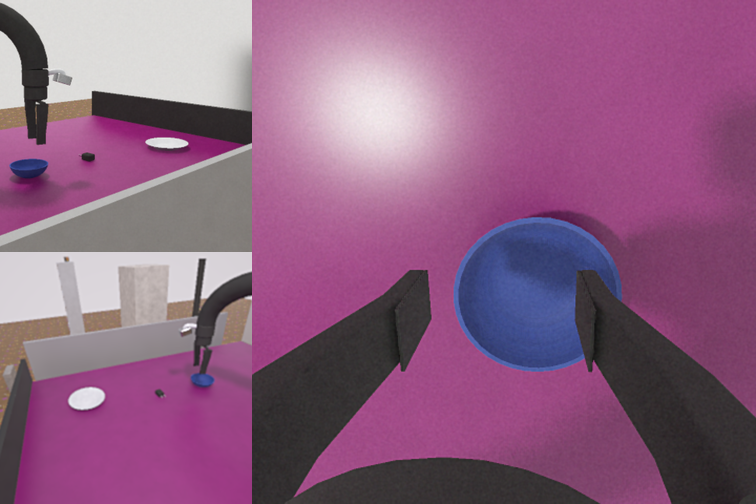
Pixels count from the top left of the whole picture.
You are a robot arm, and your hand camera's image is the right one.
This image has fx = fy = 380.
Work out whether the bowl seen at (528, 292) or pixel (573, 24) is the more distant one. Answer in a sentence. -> The more distant is the bowl seen at (528, 292).
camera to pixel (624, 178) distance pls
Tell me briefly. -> Around 23.0 centimetres.
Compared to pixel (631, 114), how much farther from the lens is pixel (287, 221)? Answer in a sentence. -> It's 3.4 centimetres farther away.
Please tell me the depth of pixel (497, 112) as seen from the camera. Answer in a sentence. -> I'd estimate 22.4 centimetres.
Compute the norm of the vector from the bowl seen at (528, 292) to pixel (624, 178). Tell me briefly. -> Somewhere around 9.5 centimetres.
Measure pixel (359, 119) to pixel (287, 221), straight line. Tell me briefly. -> 8.3 centimetres or so.
